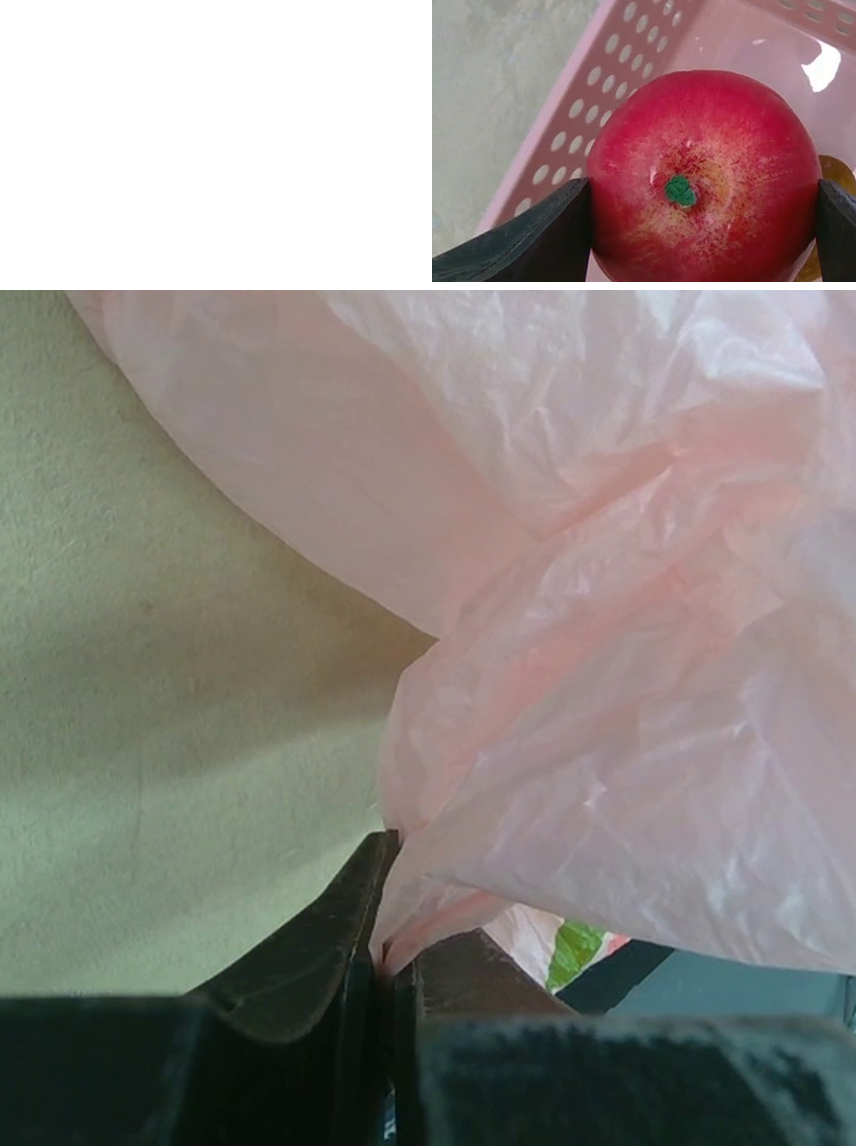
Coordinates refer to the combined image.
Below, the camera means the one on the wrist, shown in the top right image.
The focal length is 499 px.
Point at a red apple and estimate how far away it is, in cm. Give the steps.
Position in the image: (704, 192)
Edges: (594, 195), (816, 195)
Apparent span = 816 - 594 = 222 px
Real span ~ 5.6 cm
Distance = focal length * real span / apparent span = 499 * 5.6 / 222 = 12.6 cm
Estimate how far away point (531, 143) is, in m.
0.185
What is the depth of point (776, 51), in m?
0.258
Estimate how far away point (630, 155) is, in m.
0.122
